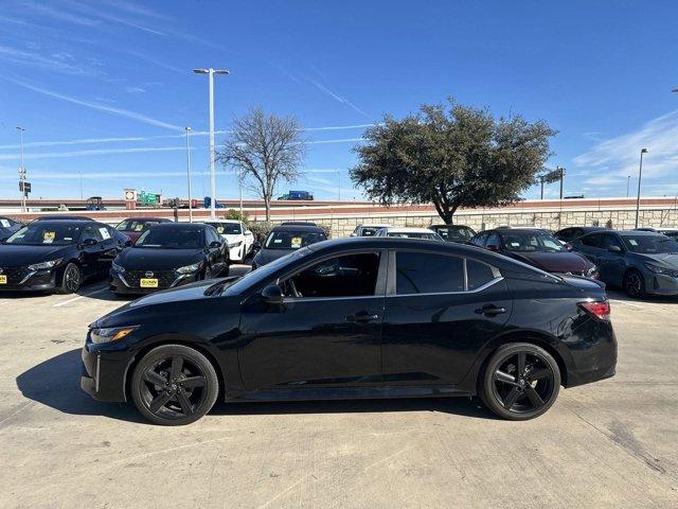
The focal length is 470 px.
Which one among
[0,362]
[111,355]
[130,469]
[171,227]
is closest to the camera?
[130,469]

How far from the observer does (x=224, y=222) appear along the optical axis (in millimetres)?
17500

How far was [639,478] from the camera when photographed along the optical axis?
10.2 ft

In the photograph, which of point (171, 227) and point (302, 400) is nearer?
point (302, 400)

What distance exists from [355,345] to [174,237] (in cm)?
747

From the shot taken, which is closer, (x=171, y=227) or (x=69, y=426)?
(x=69, y=426)

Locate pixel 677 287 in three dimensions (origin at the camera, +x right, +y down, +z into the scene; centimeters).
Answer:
(705, 70, 980)

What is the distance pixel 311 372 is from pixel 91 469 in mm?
1663

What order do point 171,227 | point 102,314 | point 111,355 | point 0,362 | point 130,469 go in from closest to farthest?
1. point 130,469
2. point 111,355
3. point 0,362
4. point 102,314
5. point 171,227

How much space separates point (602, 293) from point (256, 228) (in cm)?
2483

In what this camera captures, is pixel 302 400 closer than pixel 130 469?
No

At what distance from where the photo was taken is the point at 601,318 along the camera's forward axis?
4121 mm

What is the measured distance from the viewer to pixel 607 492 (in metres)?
2.97

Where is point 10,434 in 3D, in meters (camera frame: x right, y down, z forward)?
(-2.56, 1.40, 3.65)

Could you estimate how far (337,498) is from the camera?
2.88m

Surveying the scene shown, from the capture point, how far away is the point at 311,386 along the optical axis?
3844mm

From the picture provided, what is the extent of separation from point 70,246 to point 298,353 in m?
8.24

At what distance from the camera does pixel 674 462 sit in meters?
3.33

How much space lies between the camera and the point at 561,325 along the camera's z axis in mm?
4008

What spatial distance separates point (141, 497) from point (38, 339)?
4456 millimetres

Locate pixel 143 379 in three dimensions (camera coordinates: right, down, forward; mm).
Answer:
(-1575, 1003, 3789)

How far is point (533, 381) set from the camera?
4039mm

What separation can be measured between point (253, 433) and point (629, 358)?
4.76 metres
